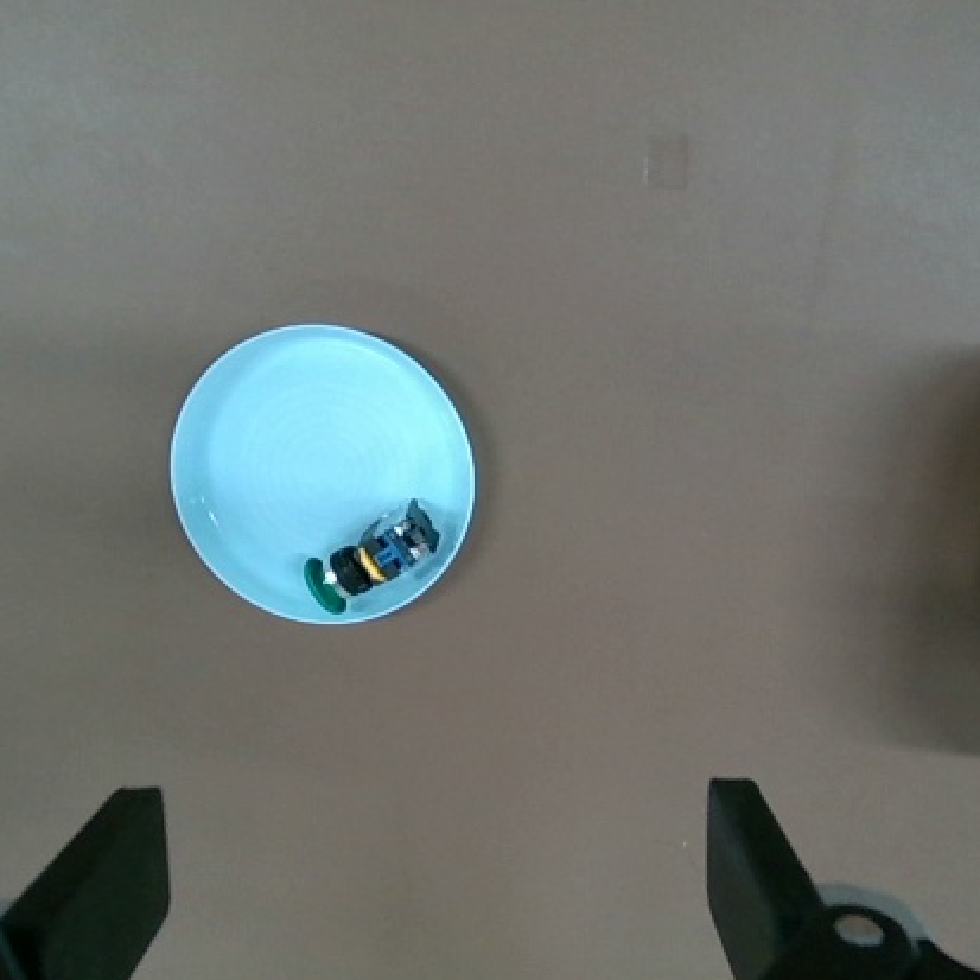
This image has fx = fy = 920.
**Which direction and how far sideways to align the fingertips with the plate at [316, 425]?**
Left: 102 millimetres.

**How far must the jaws travel forward to reach the level of the plate at [316, 425]?**
Around 399 millimetres.

